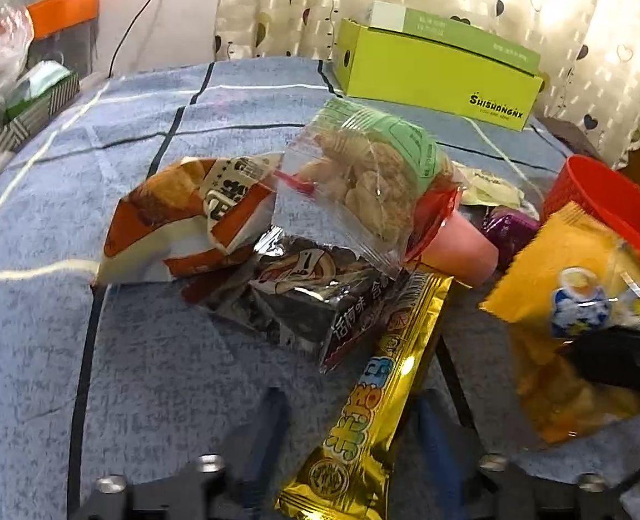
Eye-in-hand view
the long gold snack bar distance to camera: 10 cm.
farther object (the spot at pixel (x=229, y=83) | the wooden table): No wooden table visible.
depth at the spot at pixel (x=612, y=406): 8 cm.
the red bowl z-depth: 27 cm.
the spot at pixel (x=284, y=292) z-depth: 13 cm.
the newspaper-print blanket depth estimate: No newspaper-print blanket visible.
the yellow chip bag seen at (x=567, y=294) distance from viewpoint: 8 cm.
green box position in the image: (x=440, y=70)
